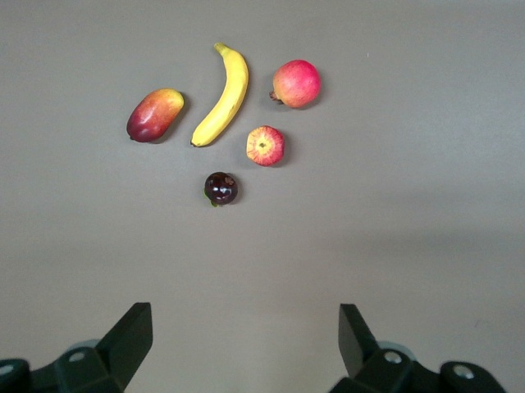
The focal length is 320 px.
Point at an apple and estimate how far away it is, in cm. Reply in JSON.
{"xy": [264, 145], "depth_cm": 53.4}
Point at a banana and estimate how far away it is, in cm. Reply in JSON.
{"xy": [222, 98], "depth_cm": 55.7}
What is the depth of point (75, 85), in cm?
62.6
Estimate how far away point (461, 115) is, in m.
0.546
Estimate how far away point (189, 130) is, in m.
0.610
